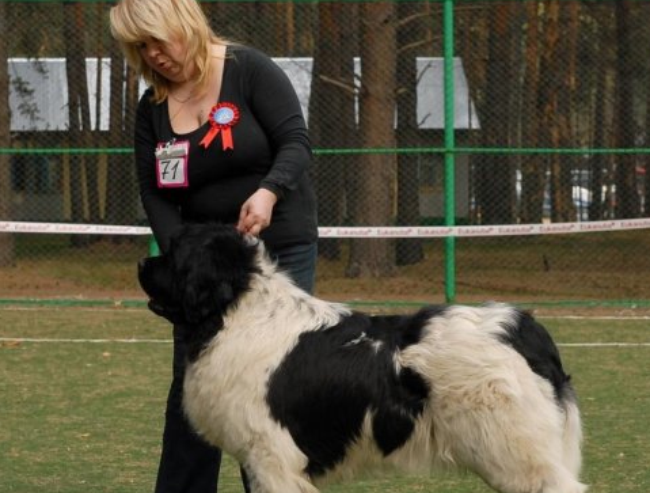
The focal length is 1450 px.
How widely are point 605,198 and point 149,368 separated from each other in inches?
710

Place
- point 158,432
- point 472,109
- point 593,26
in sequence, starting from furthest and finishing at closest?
point 593,26
point 472,109
point 158,432

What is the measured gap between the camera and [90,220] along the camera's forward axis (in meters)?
25.8

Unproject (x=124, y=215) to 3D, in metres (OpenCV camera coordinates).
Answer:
(-3.45, -0.54, 25.01)

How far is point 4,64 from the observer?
2099 centimetres

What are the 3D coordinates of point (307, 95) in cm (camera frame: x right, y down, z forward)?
(-30, -253, 2438)

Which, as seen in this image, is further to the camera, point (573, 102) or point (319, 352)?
point (573, 102)

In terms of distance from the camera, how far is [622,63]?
26725mm

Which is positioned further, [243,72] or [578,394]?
[578,394]

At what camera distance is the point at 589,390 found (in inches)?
374

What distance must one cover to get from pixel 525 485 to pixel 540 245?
1780cm

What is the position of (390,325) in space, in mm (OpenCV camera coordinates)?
(231, 279, 5128)

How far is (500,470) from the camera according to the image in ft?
16.0

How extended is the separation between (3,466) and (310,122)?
1536 cm

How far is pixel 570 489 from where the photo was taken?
4.89m

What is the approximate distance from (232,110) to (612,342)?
7116mm

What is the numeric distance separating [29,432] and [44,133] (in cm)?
1974

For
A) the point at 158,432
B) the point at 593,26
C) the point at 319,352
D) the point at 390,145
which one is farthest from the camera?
the point at 593,26

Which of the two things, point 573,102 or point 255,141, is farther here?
point 573,102

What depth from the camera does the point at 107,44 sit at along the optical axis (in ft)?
101

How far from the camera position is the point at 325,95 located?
875 inches

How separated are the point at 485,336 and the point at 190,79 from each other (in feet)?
4.93

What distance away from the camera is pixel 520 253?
2202cm
